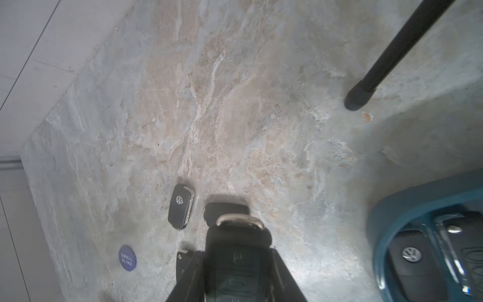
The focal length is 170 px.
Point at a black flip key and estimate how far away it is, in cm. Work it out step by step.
Pixel: (183, 193)
Edge pixels: (175, 228), (185, 185)
Span in pixels = √((185 - 175)² + (228 - 185)²) = 44 px
Actual span ≈ 6.9 cm
Distance = focal length × actual span / span in pixels = 170 × 6.9 / 44 = 26.7 cm
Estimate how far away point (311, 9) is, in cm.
18.3
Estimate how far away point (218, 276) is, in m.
0.08
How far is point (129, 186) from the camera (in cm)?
32.9
